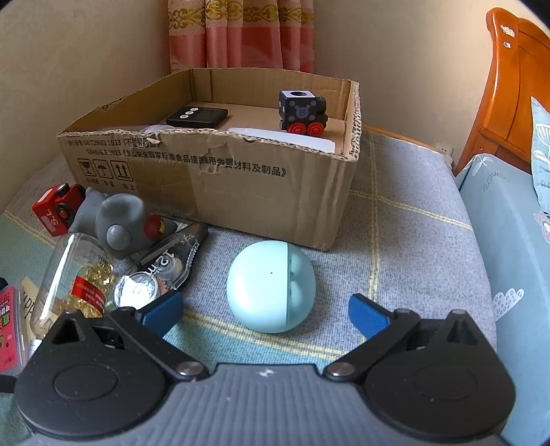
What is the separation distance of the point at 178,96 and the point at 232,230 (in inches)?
10.38

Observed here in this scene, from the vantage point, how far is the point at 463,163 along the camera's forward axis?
72.8 centimetres

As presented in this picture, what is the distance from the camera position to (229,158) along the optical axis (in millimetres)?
140

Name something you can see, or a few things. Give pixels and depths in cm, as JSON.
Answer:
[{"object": "cardboard box", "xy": [241, 192], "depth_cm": 15.5}, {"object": "correction tape", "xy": [162, 271], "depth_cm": 15.2}, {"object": "mint earbud case", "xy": [272, 285], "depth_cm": 12.7}]

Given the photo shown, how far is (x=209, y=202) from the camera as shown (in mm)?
169

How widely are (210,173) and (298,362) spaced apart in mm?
122

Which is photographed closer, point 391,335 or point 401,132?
point 391,335

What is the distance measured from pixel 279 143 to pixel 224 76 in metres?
0.281

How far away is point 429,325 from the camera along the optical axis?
77mm

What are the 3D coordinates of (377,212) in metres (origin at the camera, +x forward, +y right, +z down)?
(0.209, 0.099, -0.020)

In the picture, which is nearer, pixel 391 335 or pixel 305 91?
pixel 391 335

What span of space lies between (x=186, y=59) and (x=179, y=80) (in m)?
0.189

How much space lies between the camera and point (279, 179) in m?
0.140

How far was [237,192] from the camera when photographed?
0.156 m

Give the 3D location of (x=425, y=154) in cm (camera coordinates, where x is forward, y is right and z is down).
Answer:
(29.5, 22.3, -11.2)

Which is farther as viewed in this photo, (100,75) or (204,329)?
(100,75)

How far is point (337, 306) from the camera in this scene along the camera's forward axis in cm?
15.0

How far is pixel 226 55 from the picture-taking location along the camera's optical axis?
1.388 feet
